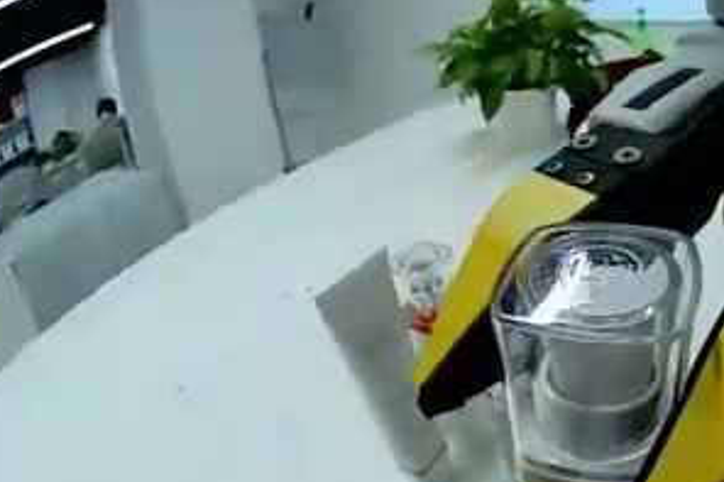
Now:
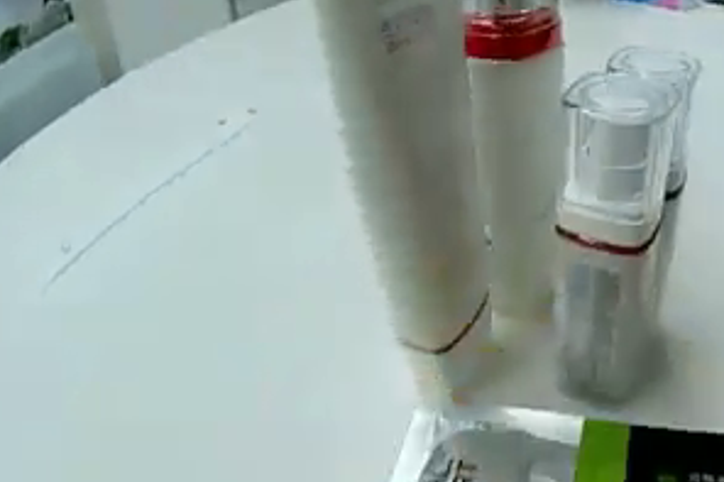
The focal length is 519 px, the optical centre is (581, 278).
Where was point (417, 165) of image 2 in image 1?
[392, 395]
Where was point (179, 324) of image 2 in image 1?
[277, 447]
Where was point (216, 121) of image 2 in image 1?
[283, 291]
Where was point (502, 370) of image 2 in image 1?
[457, 479]
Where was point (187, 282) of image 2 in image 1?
[279, 421]
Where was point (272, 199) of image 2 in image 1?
[330, 366]
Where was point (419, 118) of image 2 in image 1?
[389, 377]
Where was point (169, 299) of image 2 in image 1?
[269, 431]
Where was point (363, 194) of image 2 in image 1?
[371, 406]
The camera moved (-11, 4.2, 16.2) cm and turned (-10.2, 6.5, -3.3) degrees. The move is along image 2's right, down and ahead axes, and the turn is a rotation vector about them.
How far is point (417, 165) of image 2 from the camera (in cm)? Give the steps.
Same point in image 1: (392, 395)
Lens distortion: too large to triangulate
Depth ~ 13.0 cm
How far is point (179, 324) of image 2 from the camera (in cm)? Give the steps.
Same point in image 1: (277, 447)
Lens distortion: too large to triangulate
Depth ~ 21.1 cm
